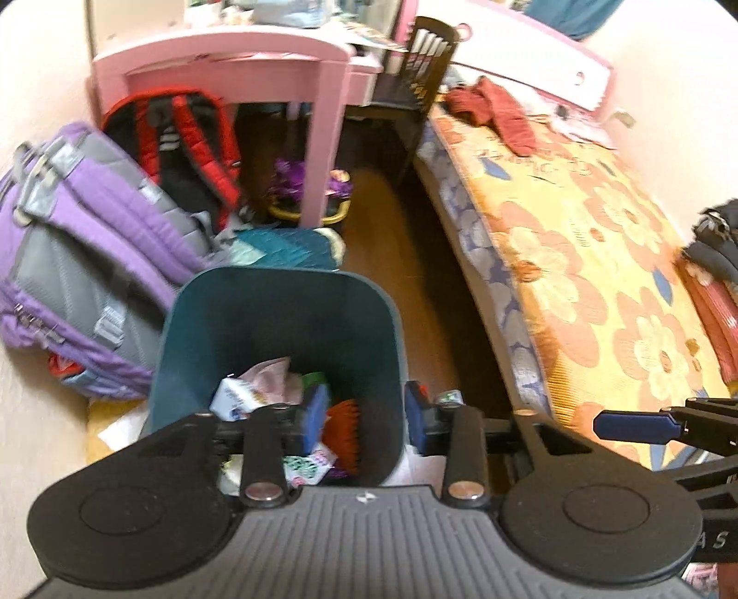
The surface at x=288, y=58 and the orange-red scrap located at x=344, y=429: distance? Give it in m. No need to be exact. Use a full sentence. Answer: distance from the surface at x=288, y=58 to the orange-red scrap located at x=344, y=429 is roughly 0.62 metres
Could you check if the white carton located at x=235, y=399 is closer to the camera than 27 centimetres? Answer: Nope.
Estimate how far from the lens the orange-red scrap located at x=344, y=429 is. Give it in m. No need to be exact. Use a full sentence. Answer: In this image, the depth of the orange-red scrap located at x=344, y=429 is roughly 0.45 metres.
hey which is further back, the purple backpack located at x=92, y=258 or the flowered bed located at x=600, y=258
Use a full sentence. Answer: Of the purple backpack located at x=92, y=258 and the flowered bed located at x=600, y=258, the more remote from the camera is the flowered bed.
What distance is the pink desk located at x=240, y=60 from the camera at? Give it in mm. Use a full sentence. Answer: In this image, the depth of the pink desk located at x=240, y=60 is roughly 469 millimetres.
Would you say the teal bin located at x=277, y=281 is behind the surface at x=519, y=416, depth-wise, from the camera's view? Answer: Yep.
